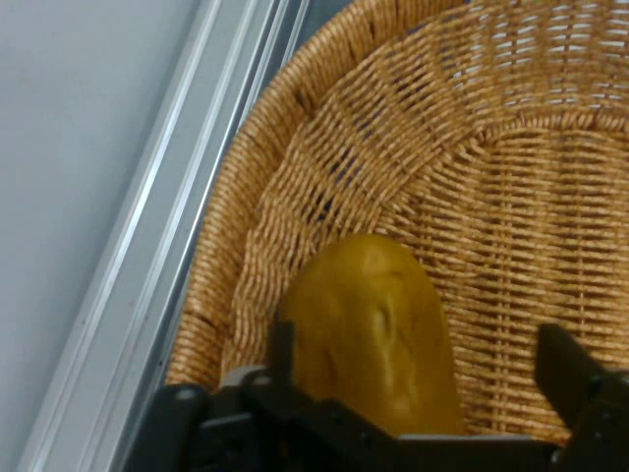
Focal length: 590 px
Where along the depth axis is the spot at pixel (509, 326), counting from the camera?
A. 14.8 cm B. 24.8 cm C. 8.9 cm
B

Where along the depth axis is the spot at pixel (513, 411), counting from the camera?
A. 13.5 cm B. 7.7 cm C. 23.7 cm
C

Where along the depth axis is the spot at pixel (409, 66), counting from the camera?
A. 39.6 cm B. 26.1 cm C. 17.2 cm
B

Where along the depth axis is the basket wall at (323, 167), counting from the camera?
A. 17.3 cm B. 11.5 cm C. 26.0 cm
C

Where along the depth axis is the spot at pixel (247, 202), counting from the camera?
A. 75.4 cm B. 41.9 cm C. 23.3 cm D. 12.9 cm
C

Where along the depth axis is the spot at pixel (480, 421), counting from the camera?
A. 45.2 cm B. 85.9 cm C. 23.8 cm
C

